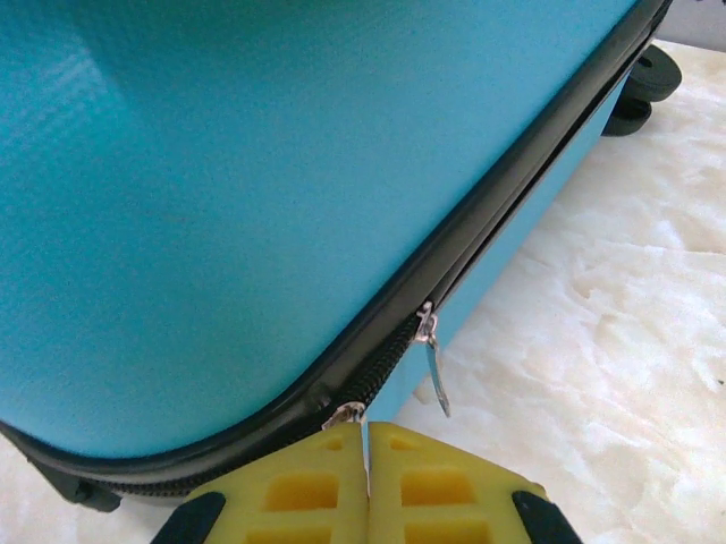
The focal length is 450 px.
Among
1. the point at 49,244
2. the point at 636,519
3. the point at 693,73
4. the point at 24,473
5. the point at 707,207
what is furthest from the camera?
the point at 693,73

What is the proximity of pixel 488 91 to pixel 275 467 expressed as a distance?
0.304 ft

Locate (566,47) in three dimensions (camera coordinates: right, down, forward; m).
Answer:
(0.060, -0.068, 0.131)

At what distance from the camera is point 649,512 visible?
177mm

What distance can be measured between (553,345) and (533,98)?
5.55 inches

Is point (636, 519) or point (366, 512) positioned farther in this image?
point (636, 519)

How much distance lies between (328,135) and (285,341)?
4.1 centimetres

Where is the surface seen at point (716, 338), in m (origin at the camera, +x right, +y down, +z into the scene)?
(0.178, 0.031, 0.223)

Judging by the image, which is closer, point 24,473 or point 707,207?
point 24,473

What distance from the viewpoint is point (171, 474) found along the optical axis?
0.298 feet

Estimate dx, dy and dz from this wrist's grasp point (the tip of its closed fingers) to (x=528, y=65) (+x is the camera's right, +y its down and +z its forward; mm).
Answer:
(42, -90, 21)

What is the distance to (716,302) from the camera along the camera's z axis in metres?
0.236

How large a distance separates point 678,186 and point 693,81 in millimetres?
148

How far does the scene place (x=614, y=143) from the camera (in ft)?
1.074

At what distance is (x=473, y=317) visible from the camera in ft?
0.795

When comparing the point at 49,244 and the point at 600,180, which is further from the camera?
the point at 600,180

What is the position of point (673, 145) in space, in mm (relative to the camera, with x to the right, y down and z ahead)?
(226, -96, 321)

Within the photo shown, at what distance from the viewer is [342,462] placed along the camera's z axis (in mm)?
73

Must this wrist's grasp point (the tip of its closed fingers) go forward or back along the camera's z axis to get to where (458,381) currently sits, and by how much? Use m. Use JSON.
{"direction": "forward", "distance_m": 0.127}

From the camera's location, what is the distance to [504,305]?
246 mm

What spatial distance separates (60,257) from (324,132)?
43 mm

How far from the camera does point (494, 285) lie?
0.255 m

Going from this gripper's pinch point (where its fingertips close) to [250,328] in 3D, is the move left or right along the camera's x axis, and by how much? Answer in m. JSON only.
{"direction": "left", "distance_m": 0.021}

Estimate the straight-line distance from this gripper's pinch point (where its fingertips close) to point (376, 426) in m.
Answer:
0.010

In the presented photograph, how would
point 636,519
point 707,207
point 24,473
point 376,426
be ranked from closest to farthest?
point 376,426, point 636,519, point 24,473, point 707,207

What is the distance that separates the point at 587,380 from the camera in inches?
8.46
